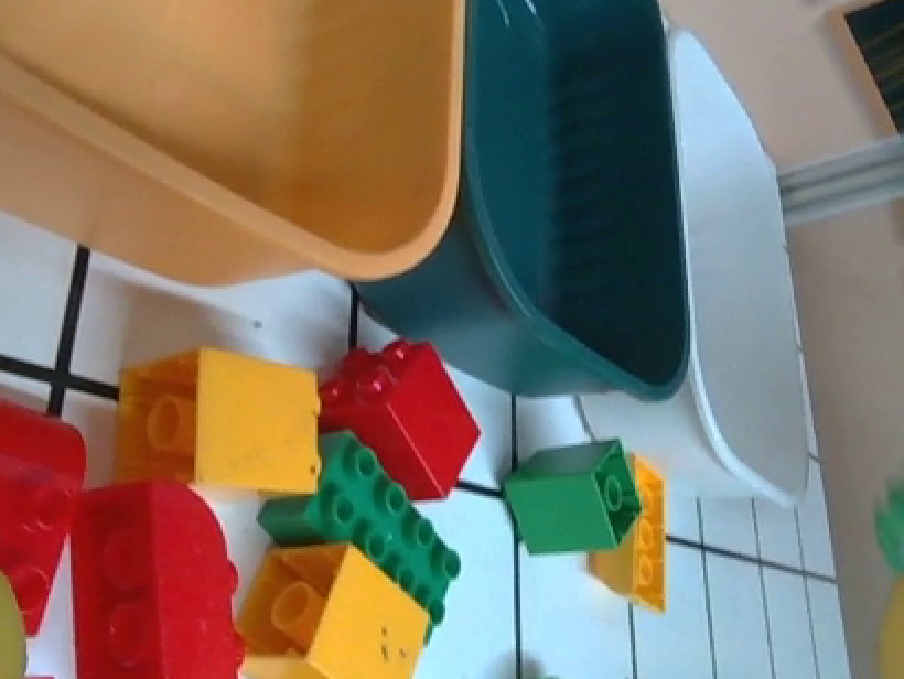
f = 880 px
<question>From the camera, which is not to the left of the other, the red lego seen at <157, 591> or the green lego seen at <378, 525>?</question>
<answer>the green lego</answer>
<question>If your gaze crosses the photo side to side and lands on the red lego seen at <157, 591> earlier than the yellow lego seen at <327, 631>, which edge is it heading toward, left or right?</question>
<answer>right</answer>
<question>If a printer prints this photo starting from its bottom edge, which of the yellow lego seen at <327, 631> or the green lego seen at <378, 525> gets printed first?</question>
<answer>the yellow lego</answer>
